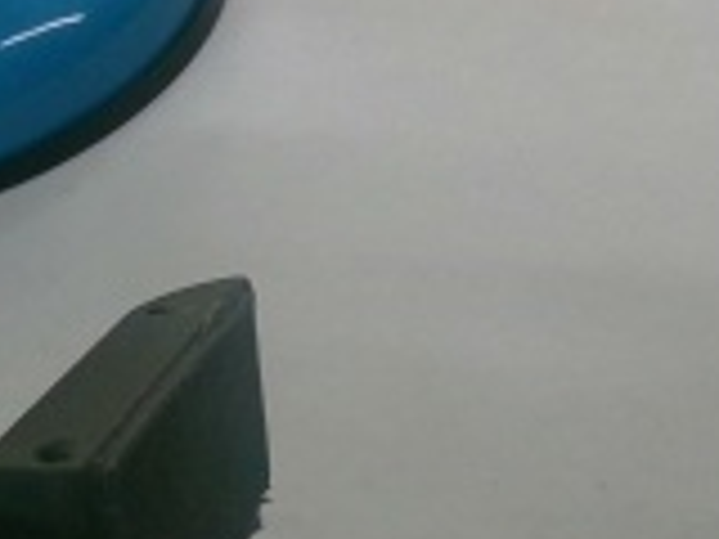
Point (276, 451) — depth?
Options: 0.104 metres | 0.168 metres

0.168 metres

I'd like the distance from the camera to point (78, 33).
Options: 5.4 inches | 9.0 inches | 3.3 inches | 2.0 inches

9.0 inches

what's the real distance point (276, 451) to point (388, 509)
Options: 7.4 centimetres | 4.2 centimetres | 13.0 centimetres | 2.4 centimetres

2.4 centimetres

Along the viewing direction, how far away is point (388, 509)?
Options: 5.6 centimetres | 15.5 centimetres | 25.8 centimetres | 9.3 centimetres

15.5 centimetres

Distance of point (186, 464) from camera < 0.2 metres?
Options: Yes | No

Yes

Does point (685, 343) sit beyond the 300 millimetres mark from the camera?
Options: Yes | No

No

